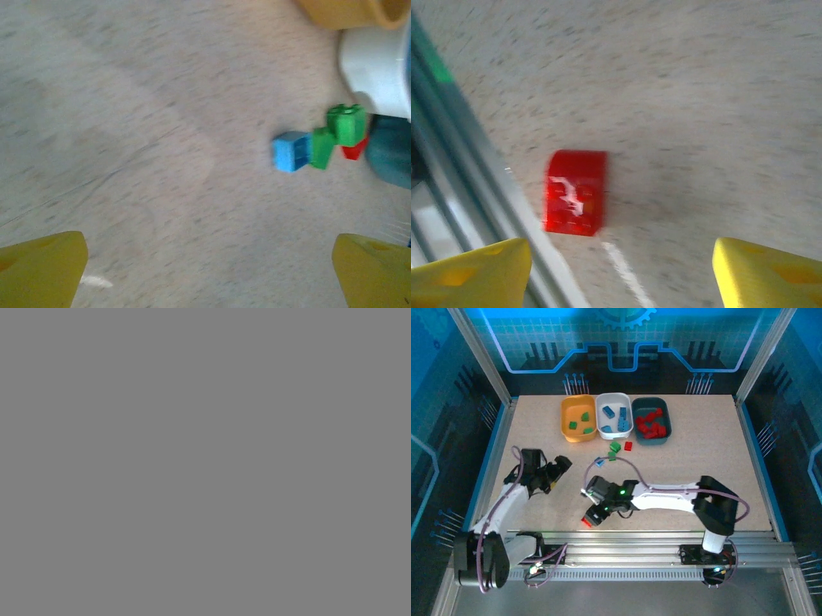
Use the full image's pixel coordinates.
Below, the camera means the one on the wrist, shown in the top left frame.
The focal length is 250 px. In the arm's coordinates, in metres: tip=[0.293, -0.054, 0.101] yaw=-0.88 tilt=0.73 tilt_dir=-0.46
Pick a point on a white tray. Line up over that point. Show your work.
White tray: at (379, 77)
Going straight down, the gripper lands at: (122, 185)
Gap right in the picture ≈ 0.250 m
Gap up in the picture ≈ 0.078 m
Picture right, in the arm's axes = (cos(yaw), sin(yaw)) = (cos(-0.88), sin(-0.88)) = (0.637, -0.771)
Picture up, in the arm's axes = (-sin(yaw), cos(yaw)) = (0.771, 0.637)
Move = gap right · picture right + gap up · picture up = 0.250 · (0.637, -0.771) + 0.078 · (0.771, 0.637) = (0.219, -0.143) m
Target = tip + move = (0.293, -0.054) + (0.219, -0.143) = (0.512, -0.197) m
Distance to move = √(0.219² + (-0.143)²) = 0.262 m
Lined up before moving (within 0.02 m)? 0.262 ≥ 0.02, so no
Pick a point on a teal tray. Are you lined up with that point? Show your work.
Teal tray: at (389, 157)
Going straight down, the gripper lands at: (122, 185)
Gap right in the picture ≈ 0.359 m
Gap up in the picture ≈ -0.024 m (measured in the arm's xy plane; from this camera angle, the point appears above the landing spot)
Picture right, in the arm's axes = (cos(yaw), sin(yaw)) = (cos(-0.88), sin(-0.88)) = (0.637, -0.771)
Picture up, in the arm's axes = (-sin(yaw), cos(yaw)) = (0.771, 0.637)
Move = gap right · picture right + gap up · picture up = 0.359 · (0.637, -0.771) + (-0.024) · (0.771, 0.637) = (0.210, -0.292) m
Target = tip + move = (0.293, -0.054) + (0.210, -0.292) = (0.503, -0.346) m
Distance to move = √(0.210² + (-0.292)²) = 0.360 m
Lined up (within 0.02 m)? 0.360 ≥ 0.02, so no
